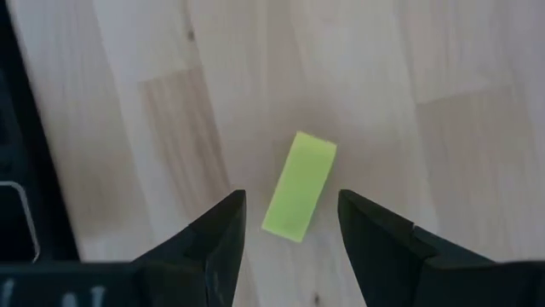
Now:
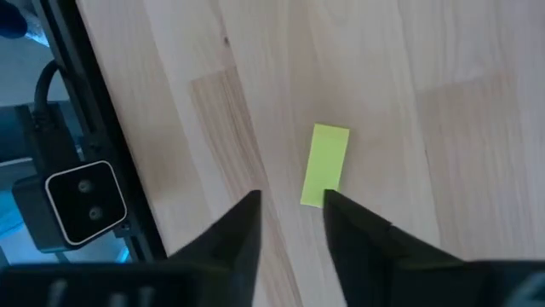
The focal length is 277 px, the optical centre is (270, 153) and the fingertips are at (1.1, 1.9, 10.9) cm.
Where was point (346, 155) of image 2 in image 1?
[329, 177]
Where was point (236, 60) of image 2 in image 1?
[202, 59]
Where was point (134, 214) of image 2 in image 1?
[52, 255]
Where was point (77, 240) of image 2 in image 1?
out of view
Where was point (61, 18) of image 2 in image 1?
out of view
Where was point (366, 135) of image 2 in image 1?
[356, 152]
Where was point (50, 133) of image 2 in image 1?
out of view
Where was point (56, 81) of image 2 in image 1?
out of view
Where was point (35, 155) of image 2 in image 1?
out of view
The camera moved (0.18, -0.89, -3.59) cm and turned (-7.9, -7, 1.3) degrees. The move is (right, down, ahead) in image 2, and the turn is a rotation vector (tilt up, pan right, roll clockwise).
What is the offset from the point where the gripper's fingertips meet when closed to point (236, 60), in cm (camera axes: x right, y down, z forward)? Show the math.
Match in image 1: (202, 59)
Lens distortion: small
Corrected for the turn = (202, 59) rotated by (7.9, 7, -1.3) degrees = (232, 18)
Disparity in y = 18 - 60 = -42 px
Pixels from centre = 18 - 153 = -135 px
Depth = (focal length · move down - pixels from centre · move ahead) / disparity = (277 · (-0.89) - (-135) · (-3.59)) / (-42) = (-246.53 - 484.65) / (-42) = -731.18 / (-42) = 17.4 cm
Right of the camera = (x - centre x) · depth / focal length = (236 - 270) · 17.4 / 277 = -2.1 cm
Down from the camera = (y - centre y) · depth / focal length = (60 - 153) · 17.4 / 277 = -5.8 cm
From the fingertips = (right, down, depth) - fingertips = (-2.1, -5.8, 17.4) - (1.1, 1.9, 10.9) = (-3.2, -7.7, 6.5) cm
Is that point where the fingertips would close? no
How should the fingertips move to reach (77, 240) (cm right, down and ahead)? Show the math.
Match in image 1: out of view, so can't triangulate
Depth ≈ 16.2 cm
Right of the camera ≈ -11.5 cm
Down from the camera ≈ 5.1 cm
From the fingertips = (right, down, depth) - fingertips = (-11.5, 5.1, 16.2) - (1.1, 1.9, 10.9) = (-12.6, 3.2, 5.3) cm
Is that point where the fingertips would close? no
